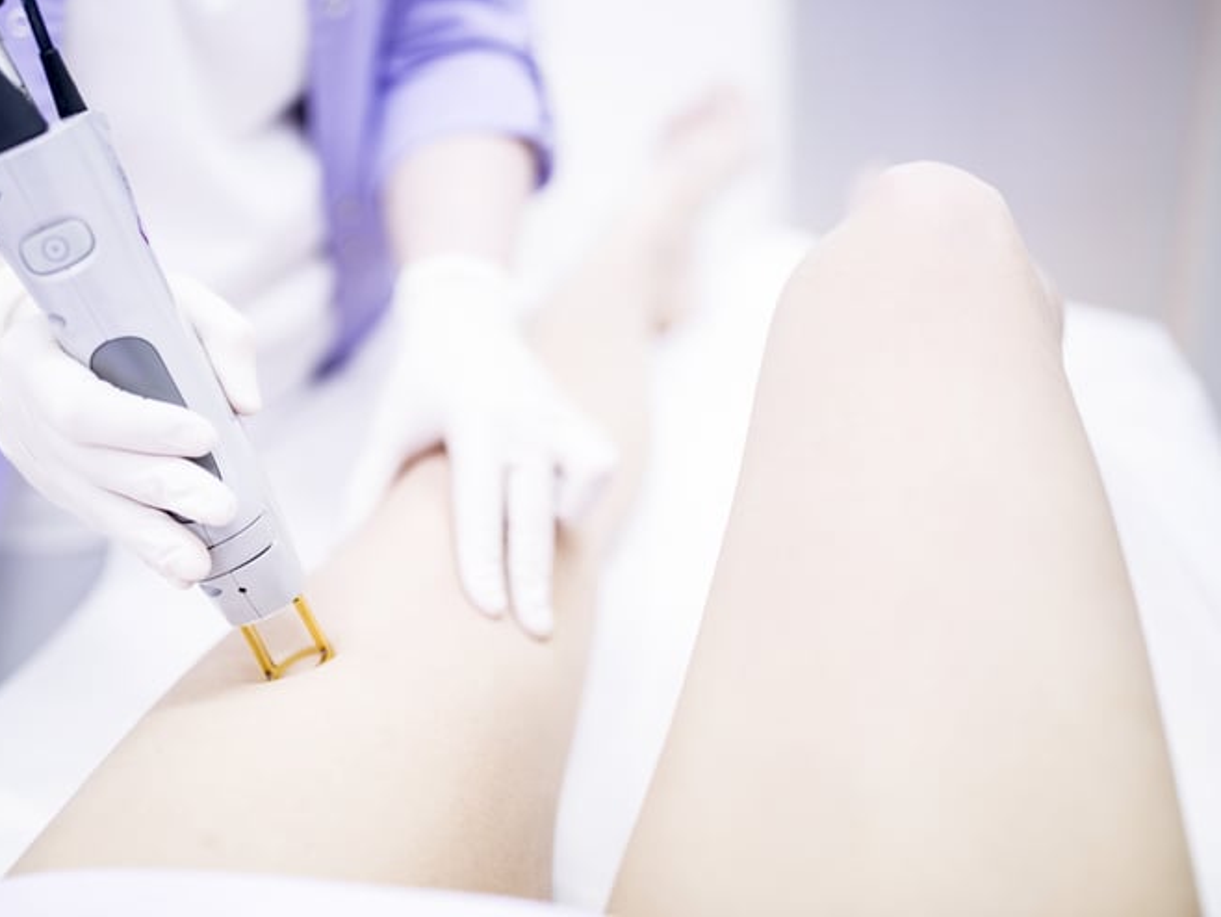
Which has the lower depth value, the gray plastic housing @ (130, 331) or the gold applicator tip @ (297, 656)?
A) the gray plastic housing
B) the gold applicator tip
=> A)
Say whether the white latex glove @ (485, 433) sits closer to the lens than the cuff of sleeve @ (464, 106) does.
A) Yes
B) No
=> A)
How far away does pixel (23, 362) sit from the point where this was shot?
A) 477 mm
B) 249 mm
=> A)
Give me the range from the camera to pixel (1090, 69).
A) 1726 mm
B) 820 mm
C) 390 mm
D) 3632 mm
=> B)
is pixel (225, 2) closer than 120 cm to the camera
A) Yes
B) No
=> A)
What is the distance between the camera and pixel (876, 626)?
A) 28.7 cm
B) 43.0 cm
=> B)
